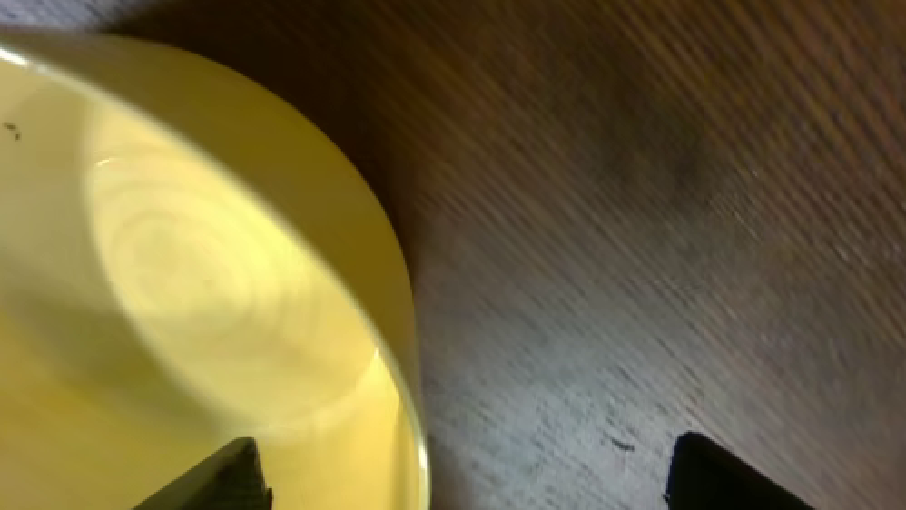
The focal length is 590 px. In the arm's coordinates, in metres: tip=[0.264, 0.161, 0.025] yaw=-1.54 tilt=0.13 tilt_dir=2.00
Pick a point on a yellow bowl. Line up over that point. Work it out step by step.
Yellow bowl: pixel (151, 291)
Where the gripper would land: (489, 335)
Gap right in the image ≈ -0.074 m
Gap up in the image ≈ 0.007 m
Image right, in the arm's axes = (cos(yaw), sin(yaw)) = (cos(-1.54), sin(-1.54)) = (0.031, -1.000)
Image up, in the arm's axes = (-sin(yaw), cos(yaw)) = (1.000, 0.031)
Move = gap right × image right + gap up × image up = -0.074 × (0.031, -1.000) + 0.007 × (1.000, 0.031) = (0.005, 0.074) m
Target = tip + move = (0.264, 0.161) + (0.005, 0.074) = (0.269, 0.235) m
Distance to move = √(0.005² + 0.074²) = 0.074 m
Lined up already (within 0.02 m)? 0.074 ≥ 0.02, so no
